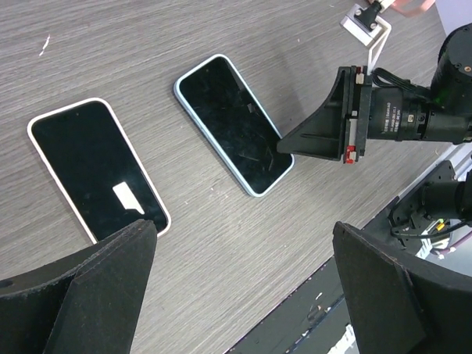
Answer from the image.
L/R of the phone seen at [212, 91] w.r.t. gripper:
left
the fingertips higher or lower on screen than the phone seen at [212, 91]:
lower
